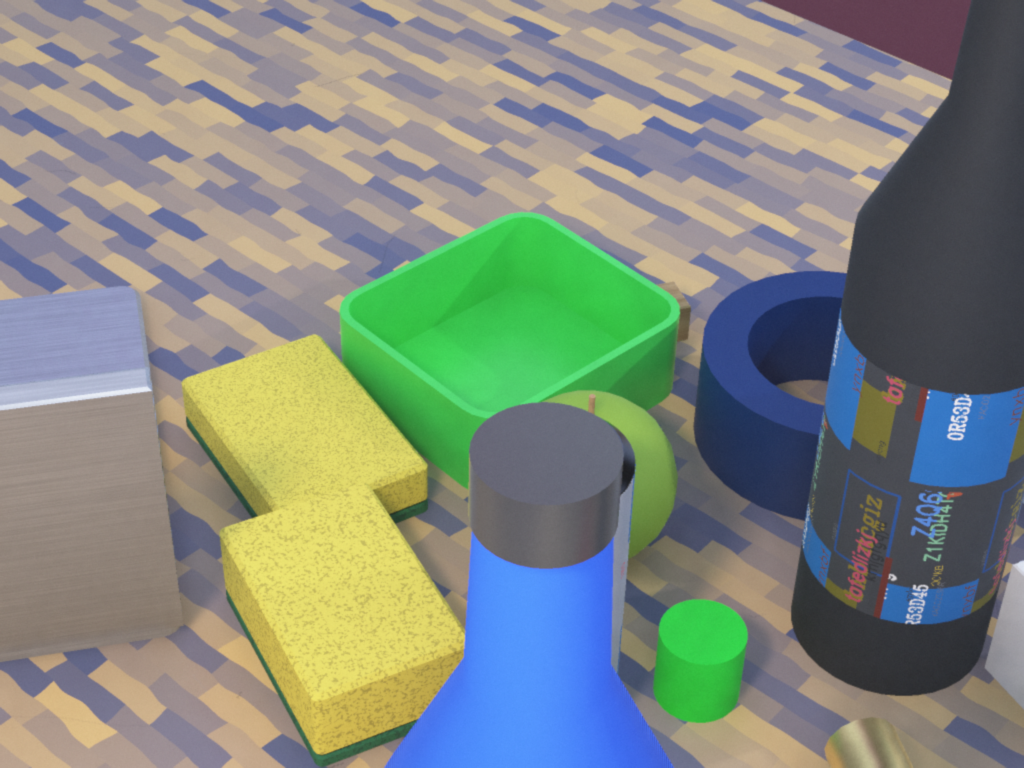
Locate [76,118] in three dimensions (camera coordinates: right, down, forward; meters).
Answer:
(-0.237, -0.145, 1.015)

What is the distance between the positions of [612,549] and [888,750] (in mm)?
318

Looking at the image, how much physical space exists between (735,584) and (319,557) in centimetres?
17.1

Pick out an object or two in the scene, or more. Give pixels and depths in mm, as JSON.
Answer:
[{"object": "tray", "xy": [504, 333], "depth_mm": 872}, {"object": "cylinder", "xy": [699, 660], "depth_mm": 679}]

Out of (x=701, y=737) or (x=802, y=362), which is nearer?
(x=701, y=737)

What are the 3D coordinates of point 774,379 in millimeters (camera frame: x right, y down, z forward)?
(119, -2, 849)

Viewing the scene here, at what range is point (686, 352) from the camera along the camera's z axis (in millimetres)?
869

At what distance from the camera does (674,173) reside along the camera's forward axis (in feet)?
3.232

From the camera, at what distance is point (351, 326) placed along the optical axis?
80.9 cm

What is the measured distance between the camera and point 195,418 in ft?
2.635

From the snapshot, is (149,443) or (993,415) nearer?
(149,443)

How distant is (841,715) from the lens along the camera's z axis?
0.702 meters

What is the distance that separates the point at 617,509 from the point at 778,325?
1.559ft

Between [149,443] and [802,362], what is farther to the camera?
[802,362]

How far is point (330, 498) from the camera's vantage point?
73.1 centimetres

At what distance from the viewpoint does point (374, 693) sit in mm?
666

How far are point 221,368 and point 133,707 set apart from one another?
0.561 feet

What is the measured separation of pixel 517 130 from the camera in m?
1.015
